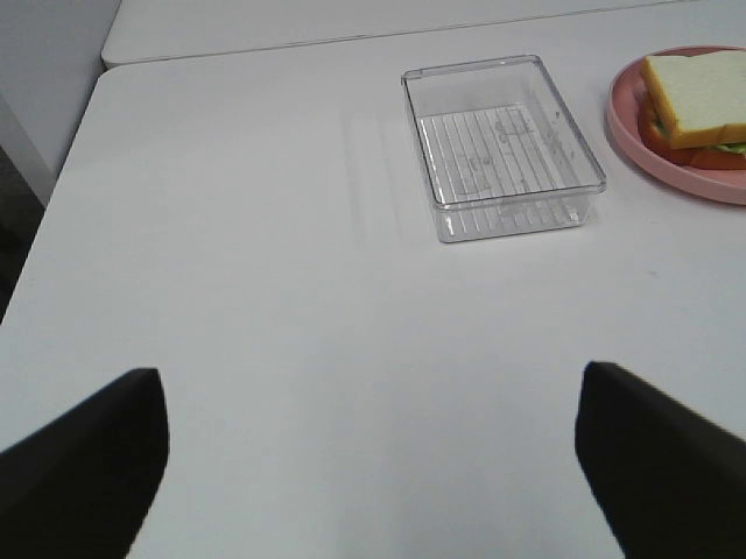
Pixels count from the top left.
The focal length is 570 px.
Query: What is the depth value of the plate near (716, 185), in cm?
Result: around 46.3 centimeters
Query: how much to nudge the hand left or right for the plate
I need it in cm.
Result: 28.0 centimeters right
